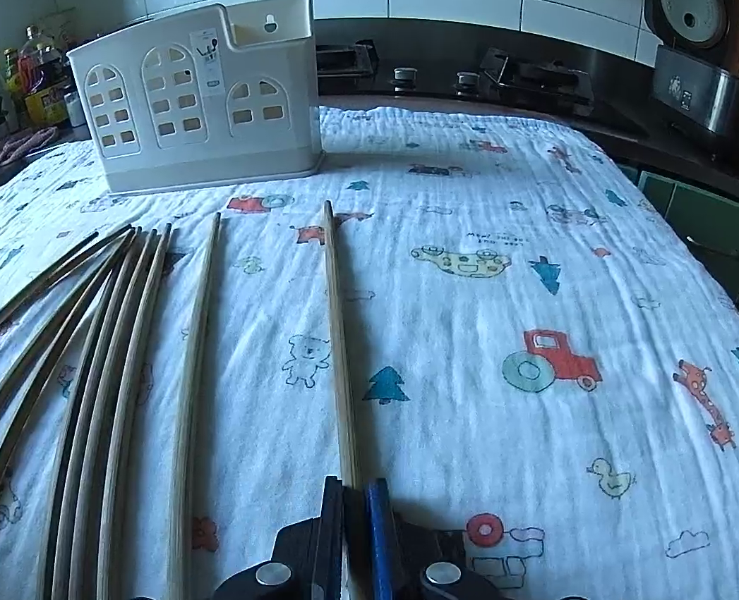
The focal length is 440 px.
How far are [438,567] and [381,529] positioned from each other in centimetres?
2.0

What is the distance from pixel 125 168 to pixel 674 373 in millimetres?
402

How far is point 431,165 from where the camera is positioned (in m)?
0.337

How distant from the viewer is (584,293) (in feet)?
0.673

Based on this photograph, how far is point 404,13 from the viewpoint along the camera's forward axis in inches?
36.88

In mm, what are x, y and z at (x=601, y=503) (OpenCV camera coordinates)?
(78, 63, 117)

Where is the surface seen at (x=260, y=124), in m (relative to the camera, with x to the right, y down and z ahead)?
(-0.077, -0.131, 0.294)

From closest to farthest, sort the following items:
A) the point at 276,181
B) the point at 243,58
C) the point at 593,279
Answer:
the point at 593,279 → the point at 243,58 → the point at 276,181

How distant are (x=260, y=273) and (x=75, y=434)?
117mm

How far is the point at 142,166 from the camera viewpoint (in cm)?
31.2

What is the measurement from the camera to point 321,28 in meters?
0.960

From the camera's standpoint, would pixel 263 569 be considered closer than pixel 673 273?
Yes

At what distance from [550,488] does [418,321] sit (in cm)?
8.9

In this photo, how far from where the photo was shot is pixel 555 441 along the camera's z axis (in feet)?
0.451

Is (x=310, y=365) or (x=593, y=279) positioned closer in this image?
(x=310, y=365)

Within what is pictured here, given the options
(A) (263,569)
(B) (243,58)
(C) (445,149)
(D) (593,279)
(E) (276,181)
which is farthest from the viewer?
(C) (445,149)

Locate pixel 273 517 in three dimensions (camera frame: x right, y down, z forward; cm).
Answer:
(-2.9, 6.5, 11.7)

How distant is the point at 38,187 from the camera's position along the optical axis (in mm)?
410

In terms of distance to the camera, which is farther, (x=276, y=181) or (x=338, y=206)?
(x=276, y=181)

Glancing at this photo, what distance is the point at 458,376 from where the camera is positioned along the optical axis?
0.529 feet

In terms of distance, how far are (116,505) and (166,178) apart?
0.277 m

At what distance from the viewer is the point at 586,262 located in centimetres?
23.0

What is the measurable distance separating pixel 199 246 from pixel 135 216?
3.72 inches
